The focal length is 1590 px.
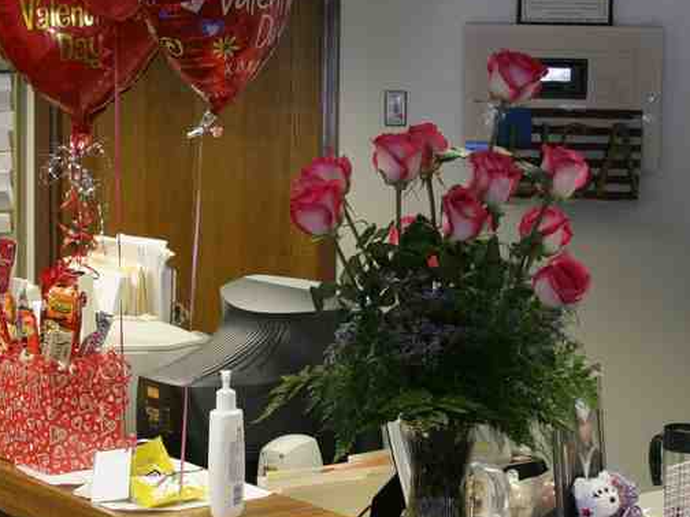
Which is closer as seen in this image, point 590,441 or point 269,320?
point 590,441

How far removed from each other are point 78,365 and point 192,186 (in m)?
2.85

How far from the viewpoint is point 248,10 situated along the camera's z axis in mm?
2821

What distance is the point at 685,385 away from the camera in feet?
18.9

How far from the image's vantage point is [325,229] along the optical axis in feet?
7.36

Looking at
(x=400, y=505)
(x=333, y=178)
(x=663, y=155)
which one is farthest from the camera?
(x=663, y=155)

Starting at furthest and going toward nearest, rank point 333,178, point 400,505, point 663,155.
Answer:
point 663,155 → point 400,505 → point 333,178

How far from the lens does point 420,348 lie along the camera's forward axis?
2191mm

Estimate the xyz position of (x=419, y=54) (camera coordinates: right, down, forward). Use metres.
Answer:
(0.27, -0.73, 5.74)

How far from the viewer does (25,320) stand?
3172mm

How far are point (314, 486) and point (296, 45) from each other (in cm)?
292

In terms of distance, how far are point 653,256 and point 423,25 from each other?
116 centimetres

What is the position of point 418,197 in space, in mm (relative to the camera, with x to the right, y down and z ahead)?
(267, -223, 5854)

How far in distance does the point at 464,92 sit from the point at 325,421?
346 centimetres

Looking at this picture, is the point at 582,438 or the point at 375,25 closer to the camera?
the point at 582,438

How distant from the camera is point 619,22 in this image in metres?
5.64

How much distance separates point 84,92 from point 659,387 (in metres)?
3.10

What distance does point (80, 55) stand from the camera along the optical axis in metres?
3.24

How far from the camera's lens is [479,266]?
2.22 m

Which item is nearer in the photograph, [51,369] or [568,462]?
[568,462]

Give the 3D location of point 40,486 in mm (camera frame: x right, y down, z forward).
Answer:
(-566, 424, 2938)

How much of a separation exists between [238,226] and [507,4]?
125cm

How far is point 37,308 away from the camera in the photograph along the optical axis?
11.5 ft
